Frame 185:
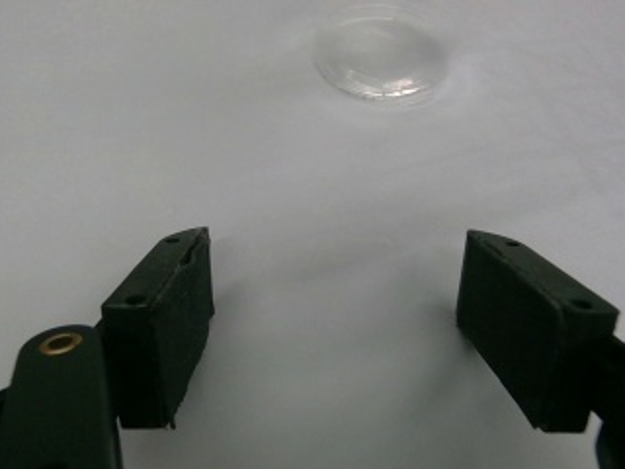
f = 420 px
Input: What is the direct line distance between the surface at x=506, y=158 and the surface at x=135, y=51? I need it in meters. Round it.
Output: 0.20 metres
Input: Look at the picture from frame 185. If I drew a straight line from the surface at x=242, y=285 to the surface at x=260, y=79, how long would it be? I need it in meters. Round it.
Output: 0.11 metres
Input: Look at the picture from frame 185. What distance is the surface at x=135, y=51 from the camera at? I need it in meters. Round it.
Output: 0.22 metres
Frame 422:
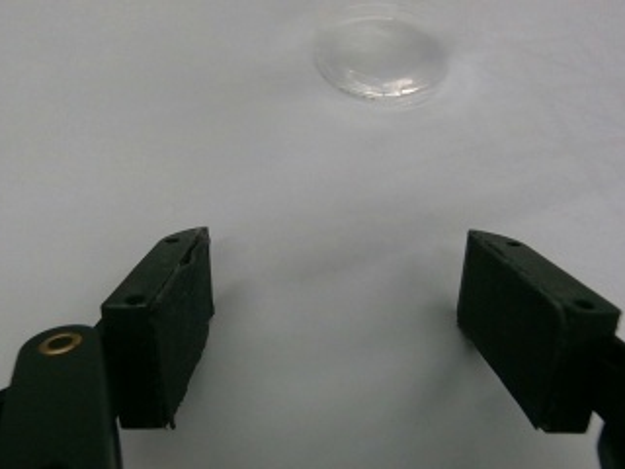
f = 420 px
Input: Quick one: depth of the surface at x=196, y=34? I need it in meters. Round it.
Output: 0.23 metres
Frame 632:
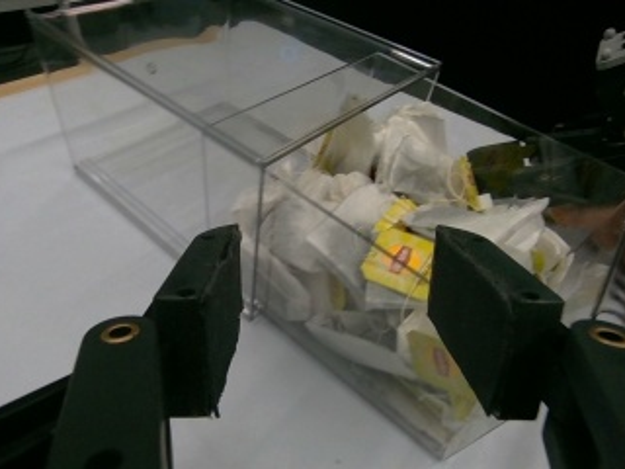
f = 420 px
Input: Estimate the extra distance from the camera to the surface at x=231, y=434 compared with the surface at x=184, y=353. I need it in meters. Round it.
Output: 0.15 metres
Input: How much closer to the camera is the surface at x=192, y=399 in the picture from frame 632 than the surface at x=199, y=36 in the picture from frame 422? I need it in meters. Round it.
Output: 0.16 metres
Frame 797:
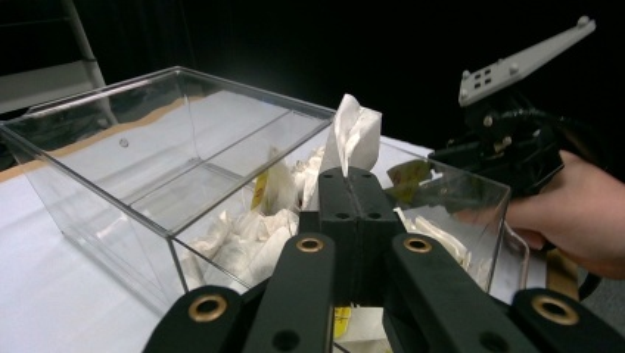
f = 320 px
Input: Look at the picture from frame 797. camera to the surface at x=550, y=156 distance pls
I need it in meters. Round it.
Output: 0.28 metres
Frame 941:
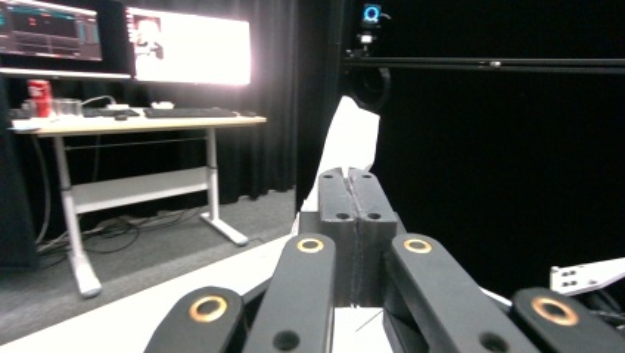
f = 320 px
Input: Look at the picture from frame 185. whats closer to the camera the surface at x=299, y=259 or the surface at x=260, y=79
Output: The surface at x=299, y=259
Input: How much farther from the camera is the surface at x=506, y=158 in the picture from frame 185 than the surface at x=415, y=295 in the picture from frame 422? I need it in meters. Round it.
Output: 0.05 metres
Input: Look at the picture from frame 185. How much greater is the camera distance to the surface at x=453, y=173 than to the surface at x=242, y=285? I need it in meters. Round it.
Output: 0.04 metres
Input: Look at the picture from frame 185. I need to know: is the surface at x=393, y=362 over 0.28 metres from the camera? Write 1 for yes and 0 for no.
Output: 0
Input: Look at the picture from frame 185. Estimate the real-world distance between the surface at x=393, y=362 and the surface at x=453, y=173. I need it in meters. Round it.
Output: 0.10 metres
